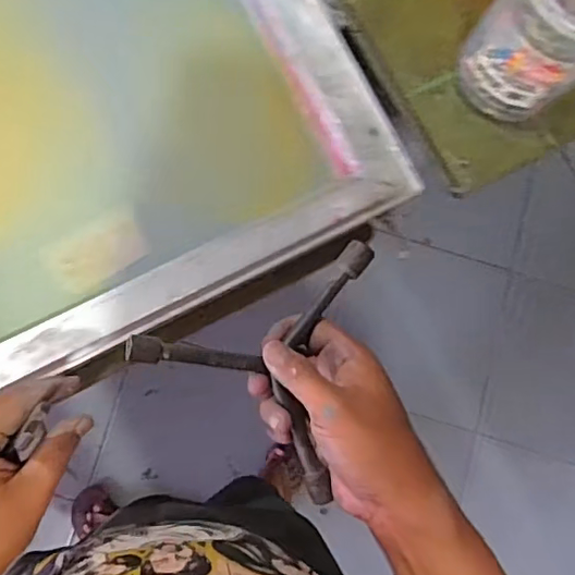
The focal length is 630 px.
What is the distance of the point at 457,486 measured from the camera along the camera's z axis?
57.26 inches

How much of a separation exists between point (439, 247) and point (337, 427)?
1265 mm

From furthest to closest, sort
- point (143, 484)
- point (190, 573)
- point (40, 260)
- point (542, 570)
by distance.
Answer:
1. point (542, 570)
2. point (143, 484)
3. point (40, 260)
4. point (190, 573)

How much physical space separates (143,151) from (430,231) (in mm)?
1136

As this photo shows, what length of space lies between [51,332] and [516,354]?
1.313m

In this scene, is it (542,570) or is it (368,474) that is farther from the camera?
(542,570)

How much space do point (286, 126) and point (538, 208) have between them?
4.022 ft

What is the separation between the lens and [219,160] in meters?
0.534

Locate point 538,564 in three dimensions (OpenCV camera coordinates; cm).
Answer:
(56.4, 63.6, 148.6)

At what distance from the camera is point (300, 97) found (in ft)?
1.795

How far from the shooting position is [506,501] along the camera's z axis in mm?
1529

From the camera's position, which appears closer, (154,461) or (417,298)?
(154,461)

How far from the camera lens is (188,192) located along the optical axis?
520 mm

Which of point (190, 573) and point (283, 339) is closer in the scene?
point (190, 573)

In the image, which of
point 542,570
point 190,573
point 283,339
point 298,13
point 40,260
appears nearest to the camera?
point 190,573

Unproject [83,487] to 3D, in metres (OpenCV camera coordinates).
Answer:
(-0.441, 0.431, 1.287)

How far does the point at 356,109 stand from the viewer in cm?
54.1

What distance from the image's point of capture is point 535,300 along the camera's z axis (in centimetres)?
155.1

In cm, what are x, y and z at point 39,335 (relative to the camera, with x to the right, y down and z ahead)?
(-18.6, 3.6, 45.1)

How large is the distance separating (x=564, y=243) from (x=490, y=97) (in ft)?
3.786

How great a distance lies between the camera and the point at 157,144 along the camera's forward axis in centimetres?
52.3

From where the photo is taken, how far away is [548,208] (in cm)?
162.8

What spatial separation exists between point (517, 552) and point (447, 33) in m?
1.299
